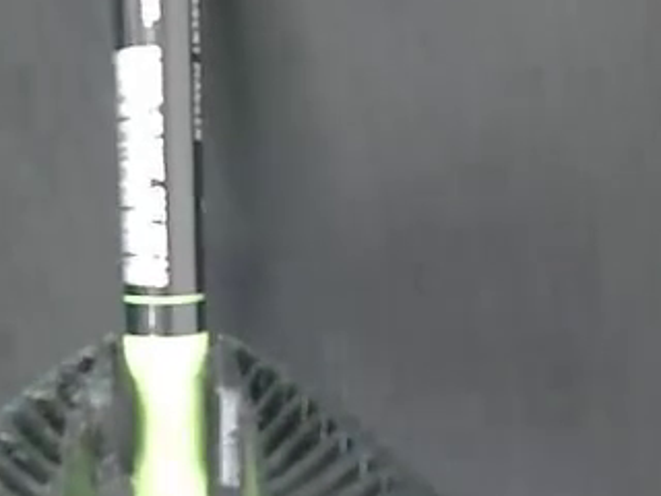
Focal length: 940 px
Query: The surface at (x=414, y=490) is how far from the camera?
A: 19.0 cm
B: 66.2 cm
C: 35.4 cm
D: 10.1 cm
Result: D
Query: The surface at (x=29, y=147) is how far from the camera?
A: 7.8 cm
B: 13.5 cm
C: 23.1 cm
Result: B
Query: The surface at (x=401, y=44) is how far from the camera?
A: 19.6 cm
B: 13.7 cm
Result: B
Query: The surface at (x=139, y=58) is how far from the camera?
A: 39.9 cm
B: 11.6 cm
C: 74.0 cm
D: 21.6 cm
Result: B
